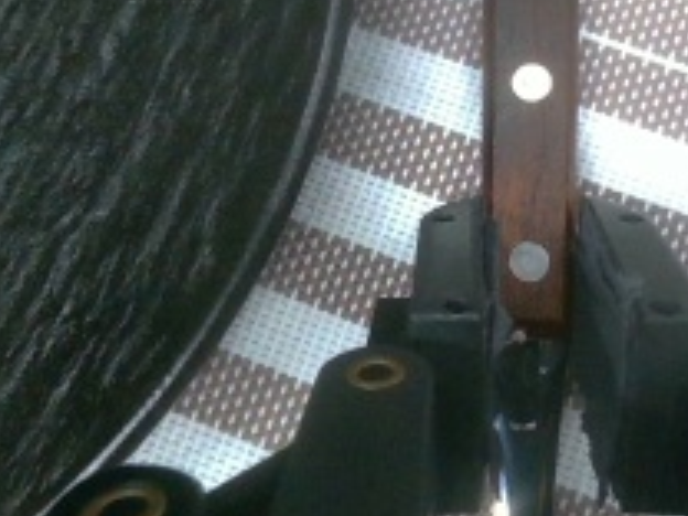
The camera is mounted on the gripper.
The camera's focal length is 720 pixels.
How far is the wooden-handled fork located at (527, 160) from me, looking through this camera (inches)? 3.4 in
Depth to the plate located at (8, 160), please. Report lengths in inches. 4.5 in
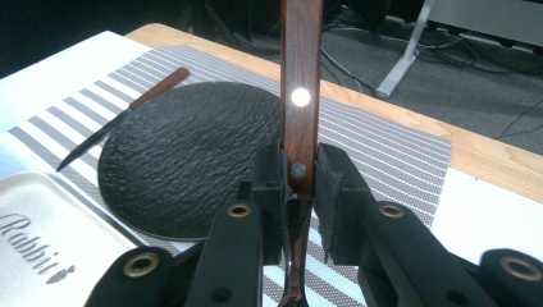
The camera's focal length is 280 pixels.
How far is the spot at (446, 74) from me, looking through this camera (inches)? 58.7 in
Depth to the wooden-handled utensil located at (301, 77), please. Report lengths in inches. 3.4 in
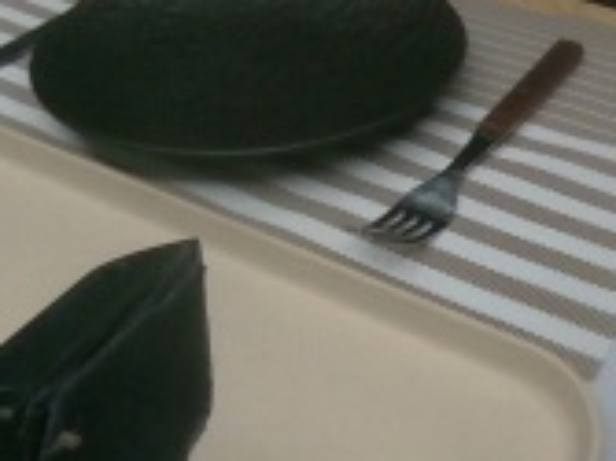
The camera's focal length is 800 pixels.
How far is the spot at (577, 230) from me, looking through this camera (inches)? 12.2 in
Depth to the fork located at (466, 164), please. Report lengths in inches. 13.5 in
